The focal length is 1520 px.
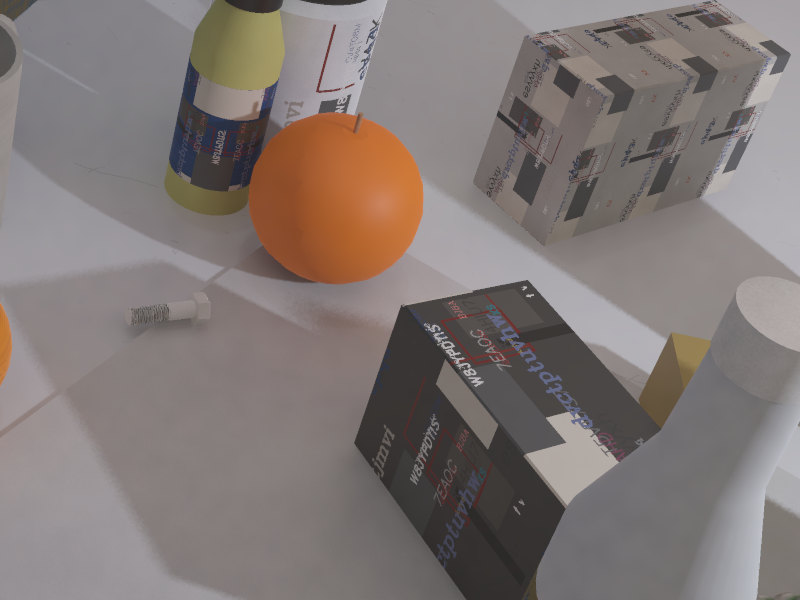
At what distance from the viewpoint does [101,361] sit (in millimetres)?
645

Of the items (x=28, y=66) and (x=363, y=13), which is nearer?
(x=363, y=13)

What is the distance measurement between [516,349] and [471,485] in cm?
5.7

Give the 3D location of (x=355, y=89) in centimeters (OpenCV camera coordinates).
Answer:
(-2.3, -10.7, 77.2)

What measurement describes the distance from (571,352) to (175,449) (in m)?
0.16

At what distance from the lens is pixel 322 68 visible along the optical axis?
29.27 inches

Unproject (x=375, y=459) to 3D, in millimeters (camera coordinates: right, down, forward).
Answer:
(-10, 66, 631)

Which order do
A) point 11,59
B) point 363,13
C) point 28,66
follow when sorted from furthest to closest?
1. point 28,66
2. point 363,13
3. point 11,59

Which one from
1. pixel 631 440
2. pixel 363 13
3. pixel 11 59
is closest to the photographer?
pixel 631 440

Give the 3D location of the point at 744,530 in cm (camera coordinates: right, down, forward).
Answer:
(9.3, 6.2, 40.9)

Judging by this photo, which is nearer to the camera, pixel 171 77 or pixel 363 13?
pixel 363 13

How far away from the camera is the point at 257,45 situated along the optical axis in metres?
0.69

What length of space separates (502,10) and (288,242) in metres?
0.38

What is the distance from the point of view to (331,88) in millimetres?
755

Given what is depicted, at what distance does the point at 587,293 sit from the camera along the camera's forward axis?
777 mm

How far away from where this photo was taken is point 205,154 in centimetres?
72.3

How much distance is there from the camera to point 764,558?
656 millimetres

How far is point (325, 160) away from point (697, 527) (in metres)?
0.32

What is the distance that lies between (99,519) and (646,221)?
39.1 cm

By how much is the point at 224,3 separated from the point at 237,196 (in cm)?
10.1

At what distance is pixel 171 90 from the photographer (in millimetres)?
822

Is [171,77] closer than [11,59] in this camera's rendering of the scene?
No

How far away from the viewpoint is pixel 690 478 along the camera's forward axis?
1.316 feet
